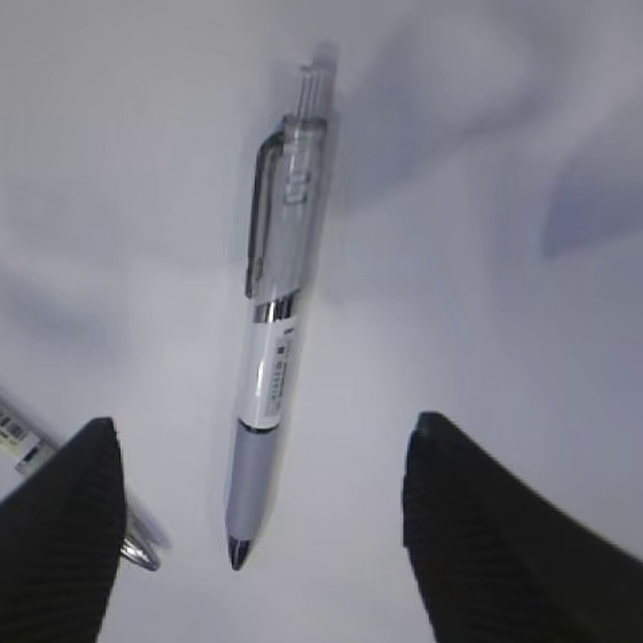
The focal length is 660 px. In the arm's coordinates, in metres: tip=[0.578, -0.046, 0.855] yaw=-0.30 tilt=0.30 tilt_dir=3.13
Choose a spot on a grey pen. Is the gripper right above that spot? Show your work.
Grey pen: pixel (284, 208)
Spot straight below the gripper: (318, 285)
Gap right in the image ≈ -0.009 m
Gap up in the image ≈ 0.022 m
Image right, in the arm's axes = (cos(yaw), sin(yaw)) = (cos(-0.30), sin(-0.30)) = (0.955, -0.296)
Image up, in the arm's axes = (-sin(yaw), cos(yaw)) = (0.296, 0.955)
Move = gap right · image right + gap up · image up = -0.009 · (0.955, -0.296) + 0.022 · (0.296, 0.955) = (-0.002, 0.024) m
Target = tip + move = (0.578, -0.046) + (-0.002, 0.024) = (0.576, -0.022) m
Distance to move = √((-0.002)² + 0.024²) = 0.024 m
Lined up (within 0.02 m)? 0.024 ≥ 0.02, so no
